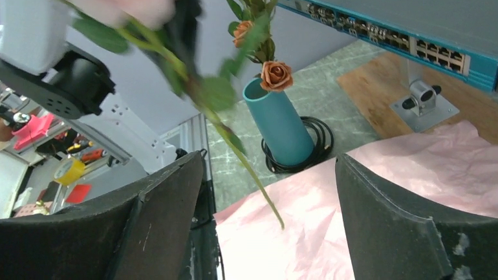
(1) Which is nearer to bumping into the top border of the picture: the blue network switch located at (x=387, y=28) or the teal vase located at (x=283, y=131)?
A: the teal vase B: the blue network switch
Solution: B
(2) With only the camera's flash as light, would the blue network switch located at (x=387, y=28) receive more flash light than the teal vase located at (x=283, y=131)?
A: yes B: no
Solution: A
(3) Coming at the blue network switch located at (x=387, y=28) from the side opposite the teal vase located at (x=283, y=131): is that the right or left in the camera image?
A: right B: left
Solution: A
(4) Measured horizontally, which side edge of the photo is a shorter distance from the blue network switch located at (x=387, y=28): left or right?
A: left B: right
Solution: B
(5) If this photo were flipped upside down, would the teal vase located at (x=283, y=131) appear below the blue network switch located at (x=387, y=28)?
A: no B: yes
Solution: A
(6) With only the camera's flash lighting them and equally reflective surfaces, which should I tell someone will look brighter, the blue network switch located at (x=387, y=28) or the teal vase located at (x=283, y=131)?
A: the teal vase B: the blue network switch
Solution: B
